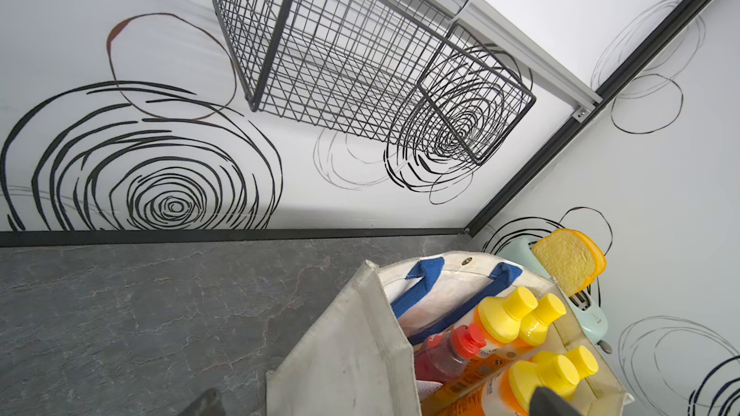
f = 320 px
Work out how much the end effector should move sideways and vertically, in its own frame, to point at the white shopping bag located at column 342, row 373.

left: 2.9 centimetres, then down: 15.2 centimetres

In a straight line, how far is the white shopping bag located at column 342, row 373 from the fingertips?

20.2 centimetres

